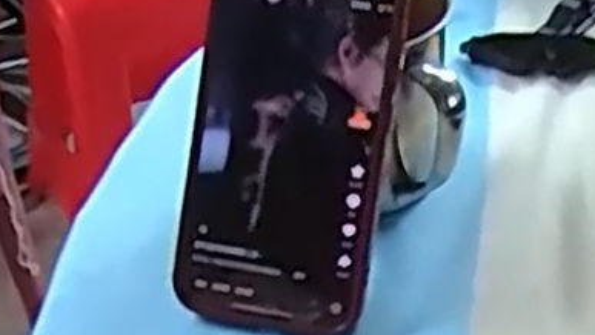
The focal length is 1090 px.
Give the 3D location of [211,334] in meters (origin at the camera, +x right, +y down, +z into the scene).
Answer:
(-0.033, 0.066, 0.438)

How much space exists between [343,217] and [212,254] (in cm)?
5.6

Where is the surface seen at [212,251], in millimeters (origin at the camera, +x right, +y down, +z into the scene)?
(-33, 33, 439)

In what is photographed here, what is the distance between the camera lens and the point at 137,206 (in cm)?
51.2

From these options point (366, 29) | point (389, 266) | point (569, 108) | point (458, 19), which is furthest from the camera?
point (458, 19)

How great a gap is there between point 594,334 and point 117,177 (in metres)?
0.240

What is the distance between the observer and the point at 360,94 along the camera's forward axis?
1.362 feet

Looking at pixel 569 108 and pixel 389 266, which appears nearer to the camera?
pixel 389 266

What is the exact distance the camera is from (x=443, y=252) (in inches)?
18.29

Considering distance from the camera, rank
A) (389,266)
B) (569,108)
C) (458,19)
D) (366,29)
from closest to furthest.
(366,29) → (389,266) → (569,108) → (458,19)

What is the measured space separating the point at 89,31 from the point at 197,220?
1245 millimetres

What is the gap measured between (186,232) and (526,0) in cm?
31.1

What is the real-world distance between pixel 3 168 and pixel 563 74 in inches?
35.44

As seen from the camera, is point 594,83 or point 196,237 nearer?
point 196,237

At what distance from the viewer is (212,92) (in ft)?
1.436

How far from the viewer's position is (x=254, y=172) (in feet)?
1.424

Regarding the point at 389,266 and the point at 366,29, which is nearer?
the point at 366,29

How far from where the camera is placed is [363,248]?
423 mm

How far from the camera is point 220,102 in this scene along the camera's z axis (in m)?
0.439

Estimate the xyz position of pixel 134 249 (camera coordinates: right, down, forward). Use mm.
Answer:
(-70, 36, 485)

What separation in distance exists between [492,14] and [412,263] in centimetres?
23.6

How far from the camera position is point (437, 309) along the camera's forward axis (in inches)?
17.09

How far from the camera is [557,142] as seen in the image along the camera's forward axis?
531mm
